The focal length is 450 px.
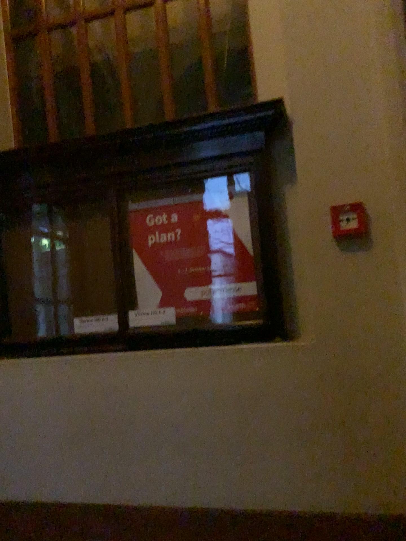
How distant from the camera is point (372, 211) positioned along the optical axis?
6.30 feet

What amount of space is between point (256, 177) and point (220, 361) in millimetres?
898

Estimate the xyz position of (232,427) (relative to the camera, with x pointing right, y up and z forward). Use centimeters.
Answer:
(14, -76, 209)

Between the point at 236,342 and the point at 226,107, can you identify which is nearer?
the point at 236,342

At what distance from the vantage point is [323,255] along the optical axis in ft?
6.47

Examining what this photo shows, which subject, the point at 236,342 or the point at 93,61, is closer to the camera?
the point at 236,342

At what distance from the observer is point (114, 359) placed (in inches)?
88.6

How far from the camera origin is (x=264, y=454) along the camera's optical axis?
2057mm

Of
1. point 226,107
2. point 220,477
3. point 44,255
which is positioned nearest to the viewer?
point 220,477

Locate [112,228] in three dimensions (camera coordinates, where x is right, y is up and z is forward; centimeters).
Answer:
(-46, 19, 229)

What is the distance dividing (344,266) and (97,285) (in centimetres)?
126

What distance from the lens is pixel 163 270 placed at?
2.29m

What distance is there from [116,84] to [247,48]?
0.81 meters

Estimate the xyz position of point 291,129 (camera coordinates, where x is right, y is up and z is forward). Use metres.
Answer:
(0.41, 0.62, 2.03)

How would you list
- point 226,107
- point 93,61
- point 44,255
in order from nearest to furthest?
point 226,107 → point 44,255 → point 93,61

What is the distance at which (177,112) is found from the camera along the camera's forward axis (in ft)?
8.27

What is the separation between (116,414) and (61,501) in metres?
0.57

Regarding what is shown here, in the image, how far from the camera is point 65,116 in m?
2.73

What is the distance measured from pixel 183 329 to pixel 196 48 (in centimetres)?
156

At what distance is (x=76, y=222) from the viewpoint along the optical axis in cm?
241

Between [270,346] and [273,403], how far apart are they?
0.85 ft

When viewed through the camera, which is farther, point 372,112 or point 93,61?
point 93,61

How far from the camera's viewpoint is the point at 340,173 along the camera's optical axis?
1.95m
